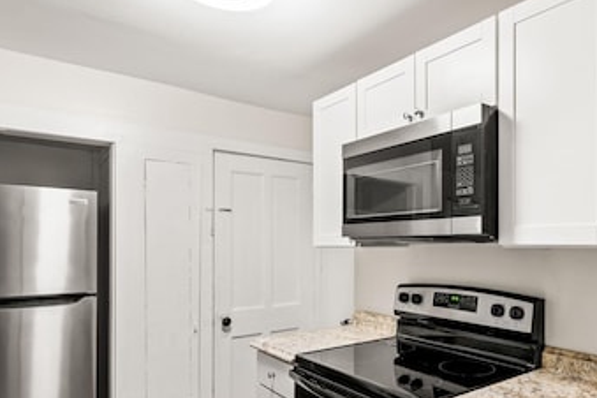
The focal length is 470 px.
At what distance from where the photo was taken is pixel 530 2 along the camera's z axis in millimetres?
1430

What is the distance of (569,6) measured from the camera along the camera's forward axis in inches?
51.8

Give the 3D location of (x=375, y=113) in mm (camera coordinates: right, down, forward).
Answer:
(360, -370, 2077)

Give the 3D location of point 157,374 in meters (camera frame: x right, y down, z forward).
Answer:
(-0.79, 1.04, 2.81)

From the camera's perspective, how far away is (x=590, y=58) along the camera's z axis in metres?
1.25

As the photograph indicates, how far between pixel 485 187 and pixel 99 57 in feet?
6.95

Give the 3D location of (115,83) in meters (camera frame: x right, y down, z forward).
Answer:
(-0.99, -0.63, 2.94)

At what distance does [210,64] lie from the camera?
8.77 ft

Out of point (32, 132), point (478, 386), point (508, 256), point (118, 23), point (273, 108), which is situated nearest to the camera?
point (478, 386)

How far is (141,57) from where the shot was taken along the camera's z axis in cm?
264

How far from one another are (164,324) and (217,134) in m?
1.25

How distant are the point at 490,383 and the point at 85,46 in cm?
239

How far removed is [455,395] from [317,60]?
1787 mm

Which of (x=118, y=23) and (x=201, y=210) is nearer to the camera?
(x=118, y=23)

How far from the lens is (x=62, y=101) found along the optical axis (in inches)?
109

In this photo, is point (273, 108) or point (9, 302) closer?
point (9, 302)

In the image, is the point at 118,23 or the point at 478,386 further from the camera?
the point at 118,23

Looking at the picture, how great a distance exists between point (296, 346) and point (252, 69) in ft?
4.94

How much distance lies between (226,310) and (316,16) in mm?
1894

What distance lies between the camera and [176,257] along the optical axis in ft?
9.61

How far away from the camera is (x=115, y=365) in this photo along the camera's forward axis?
8.91 feet

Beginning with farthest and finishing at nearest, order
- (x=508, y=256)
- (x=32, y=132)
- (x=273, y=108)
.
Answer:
(x=273, y=108) > (x=32, y=132) > (x=508, y=256)

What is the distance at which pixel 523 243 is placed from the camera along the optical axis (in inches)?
55.4
